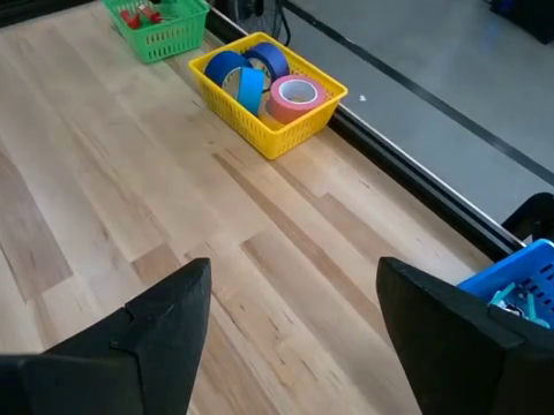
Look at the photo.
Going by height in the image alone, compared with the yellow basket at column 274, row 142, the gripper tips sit lower.
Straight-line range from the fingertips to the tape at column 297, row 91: 34.4 cm.
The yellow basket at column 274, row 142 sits 28.4 cm from the gripper's fingertips.
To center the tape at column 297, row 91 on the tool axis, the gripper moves 2.5 cm to the right and 3.1 cm up.
